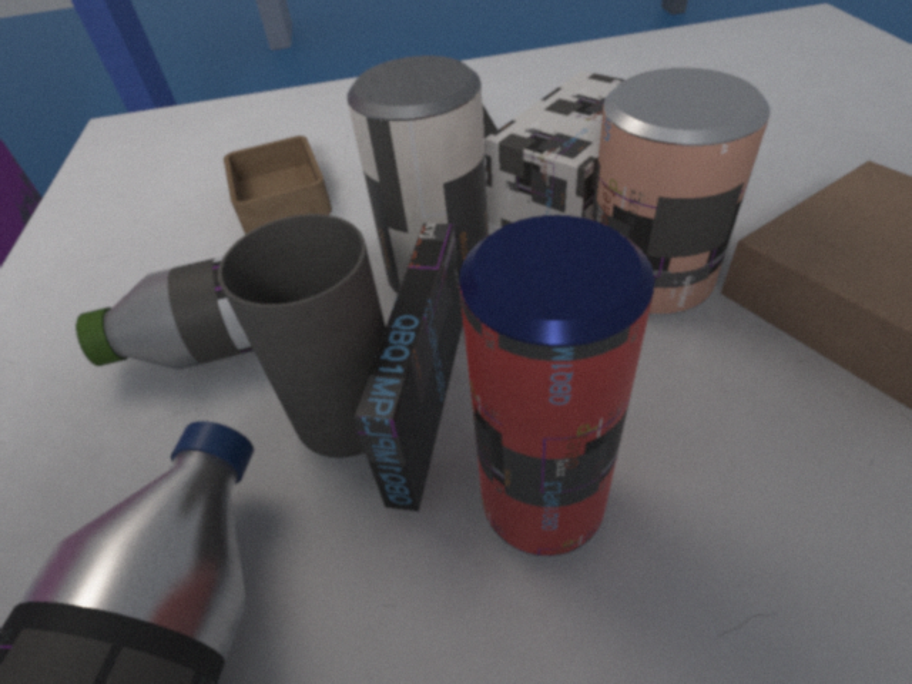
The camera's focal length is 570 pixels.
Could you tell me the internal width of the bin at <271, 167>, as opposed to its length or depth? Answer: around 58 millimeters
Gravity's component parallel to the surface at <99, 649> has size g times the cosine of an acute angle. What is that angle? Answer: around 63 deg
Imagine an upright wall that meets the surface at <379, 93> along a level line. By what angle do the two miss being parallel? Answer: around 90 deg
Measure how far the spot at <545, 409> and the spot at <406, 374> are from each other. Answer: around 73 millimeters
